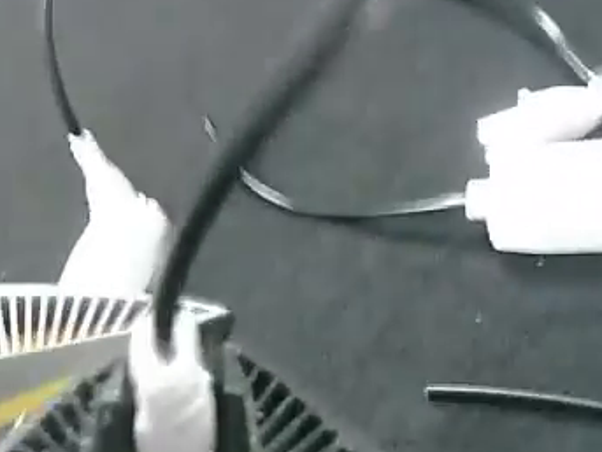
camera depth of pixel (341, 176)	319 millimetres
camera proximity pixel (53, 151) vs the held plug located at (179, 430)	the held plug located at (179, 430)
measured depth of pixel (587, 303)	247 millimetres
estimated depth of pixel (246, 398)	116 millimetres
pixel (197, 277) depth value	312 millimetres
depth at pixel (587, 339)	239 millimetres
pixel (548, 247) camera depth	261 millimetres
